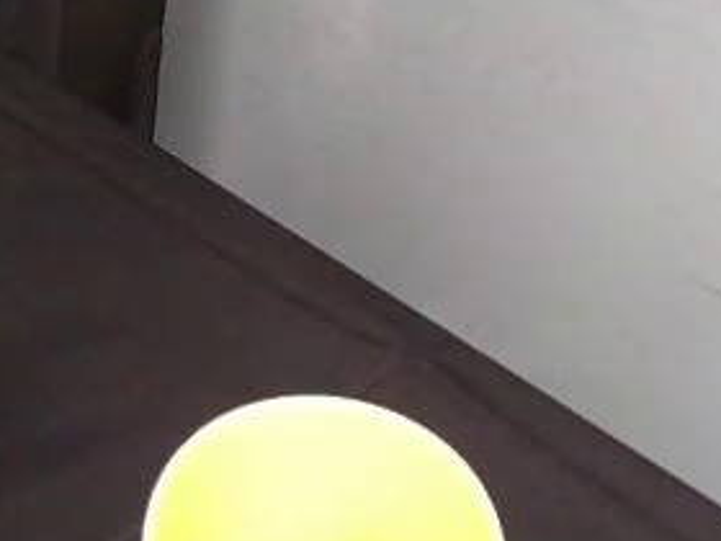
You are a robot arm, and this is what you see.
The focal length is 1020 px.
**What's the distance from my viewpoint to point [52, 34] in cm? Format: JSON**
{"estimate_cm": 85.4}

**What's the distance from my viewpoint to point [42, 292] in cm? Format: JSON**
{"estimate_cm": 50.8}

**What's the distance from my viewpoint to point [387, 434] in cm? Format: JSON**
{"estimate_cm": 16.8}

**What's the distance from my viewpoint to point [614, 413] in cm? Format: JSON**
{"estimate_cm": 81.1}

